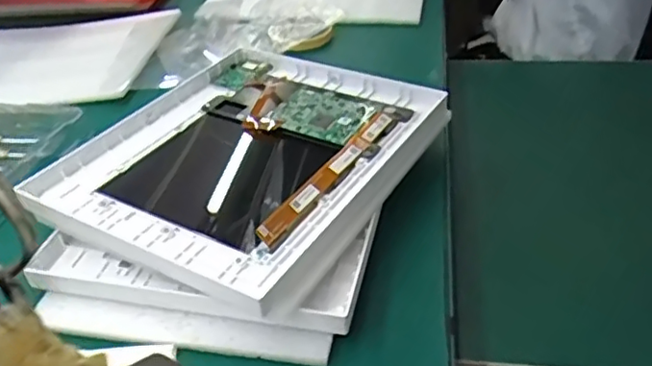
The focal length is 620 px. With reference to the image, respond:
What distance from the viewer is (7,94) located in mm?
797

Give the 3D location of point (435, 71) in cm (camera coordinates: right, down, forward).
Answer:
(13.6, -13.9, 77.3)

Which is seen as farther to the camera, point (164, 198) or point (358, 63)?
point (164, 198)

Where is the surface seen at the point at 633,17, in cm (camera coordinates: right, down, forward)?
(42.7, -23.0, 86.5)

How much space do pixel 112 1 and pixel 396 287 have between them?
752 mm

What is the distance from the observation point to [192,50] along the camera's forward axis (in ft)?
2.65

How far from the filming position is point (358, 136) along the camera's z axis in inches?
21.92

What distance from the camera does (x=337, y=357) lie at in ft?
1.40

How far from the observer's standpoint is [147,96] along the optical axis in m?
0.74

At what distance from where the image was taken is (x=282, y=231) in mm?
465

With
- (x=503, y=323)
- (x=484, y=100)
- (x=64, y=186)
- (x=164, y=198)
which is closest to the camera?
(x=64, y=186)

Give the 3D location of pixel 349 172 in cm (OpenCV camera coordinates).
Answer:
(2.0, -0.9, 52.8)

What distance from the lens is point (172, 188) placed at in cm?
144.4

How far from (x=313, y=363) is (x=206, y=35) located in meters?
0.55

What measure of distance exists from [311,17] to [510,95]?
29.5 centimetres

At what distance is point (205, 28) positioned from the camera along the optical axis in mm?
837

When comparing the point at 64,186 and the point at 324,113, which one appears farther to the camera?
the point at 324,113

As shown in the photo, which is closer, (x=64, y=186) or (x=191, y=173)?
(x=64, y=186)

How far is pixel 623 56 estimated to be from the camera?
886 millimetres

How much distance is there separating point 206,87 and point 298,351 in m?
0.35

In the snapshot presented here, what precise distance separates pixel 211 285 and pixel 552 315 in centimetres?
67.3

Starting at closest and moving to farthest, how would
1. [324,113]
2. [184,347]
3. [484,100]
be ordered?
1. [184,347]
2. [324,113]
3. [484,100]

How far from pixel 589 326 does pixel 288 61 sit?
1.970 feet
